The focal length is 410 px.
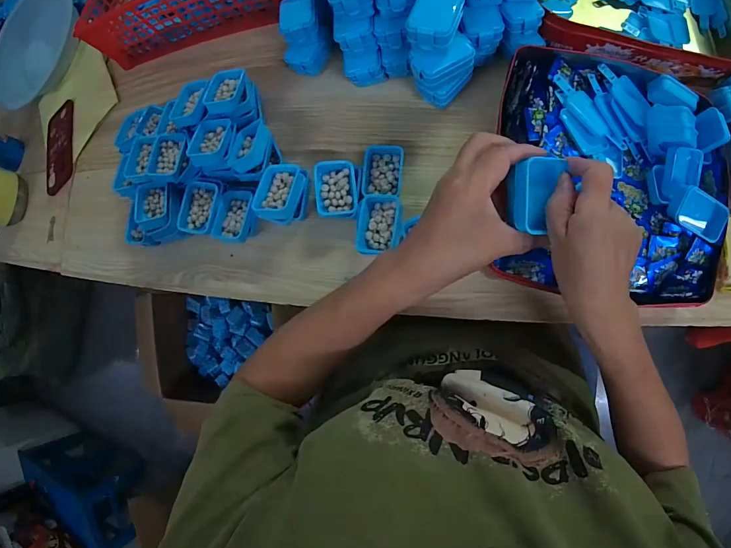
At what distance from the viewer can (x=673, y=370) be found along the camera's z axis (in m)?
0.98

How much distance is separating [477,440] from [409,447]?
4.6cm

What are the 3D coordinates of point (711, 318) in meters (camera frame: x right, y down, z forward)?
(0.393, 0.057, 0.339)

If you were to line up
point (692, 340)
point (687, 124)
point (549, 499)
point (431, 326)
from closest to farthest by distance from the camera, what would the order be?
point (549, 499)
point (687, 124)
point (431, 326)
point (692, 340)

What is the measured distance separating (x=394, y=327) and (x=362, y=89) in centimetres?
27.7

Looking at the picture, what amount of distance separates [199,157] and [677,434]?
0.55 m

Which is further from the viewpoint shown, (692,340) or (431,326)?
(692,340)

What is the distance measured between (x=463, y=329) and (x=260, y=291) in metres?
0.24

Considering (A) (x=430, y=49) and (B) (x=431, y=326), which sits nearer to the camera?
(A) (x=430, y=49)

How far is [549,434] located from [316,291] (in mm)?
289

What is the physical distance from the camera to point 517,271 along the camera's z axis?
37.9 cm

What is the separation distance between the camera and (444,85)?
37.5 cm

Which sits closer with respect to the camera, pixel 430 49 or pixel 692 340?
pixel 430 49

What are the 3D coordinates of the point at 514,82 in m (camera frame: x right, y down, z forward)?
(0.148, -0.205, 0.372)

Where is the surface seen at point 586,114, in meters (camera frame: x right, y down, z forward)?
(0.216, -0.165, 0.342)

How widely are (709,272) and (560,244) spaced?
21.4 centimetres

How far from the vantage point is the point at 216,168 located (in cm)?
42.5

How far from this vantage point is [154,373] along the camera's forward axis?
42.64 inches

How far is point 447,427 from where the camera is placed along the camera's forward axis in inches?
10.28

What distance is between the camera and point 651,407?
26.7cm

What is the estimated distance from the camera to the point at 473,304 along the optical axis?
39.6cm

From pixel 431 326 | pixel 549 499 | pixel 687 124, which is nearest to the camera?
pixel 549 499

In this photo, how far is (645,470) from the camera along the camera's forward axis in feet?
0.89
